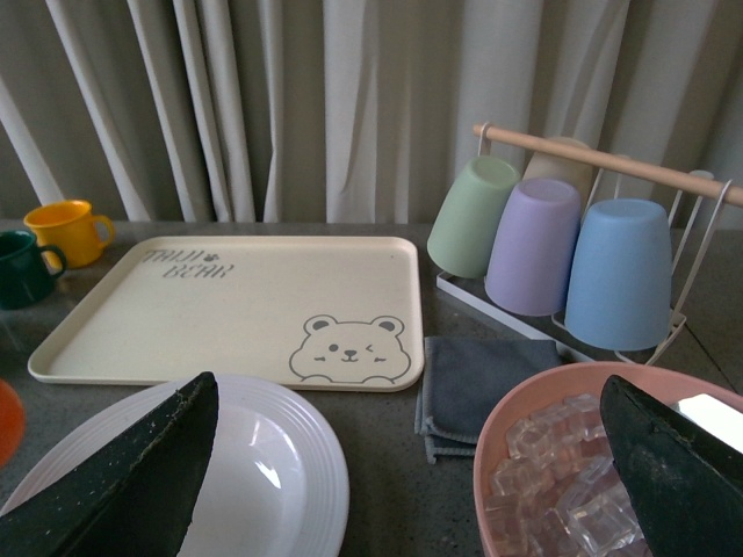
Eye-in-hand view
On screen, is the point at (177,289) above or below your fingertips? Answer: In the photo, the point at (177,289) is above the fingertips.
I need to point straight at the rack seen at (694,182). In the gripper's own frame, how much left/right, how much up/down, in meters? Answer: Move 0.246 meters to the right and 0.042 meters down.
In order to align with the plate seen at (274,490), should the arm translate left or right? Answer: Left, no doubt.
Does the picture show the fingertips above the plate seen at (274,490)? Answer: Yes.
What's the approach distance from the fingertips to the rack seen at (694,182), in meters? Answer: About 0.278 meters along the axis.
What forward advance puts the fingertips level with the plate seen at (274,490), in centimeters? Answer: Estimated 13.3 centimeters.
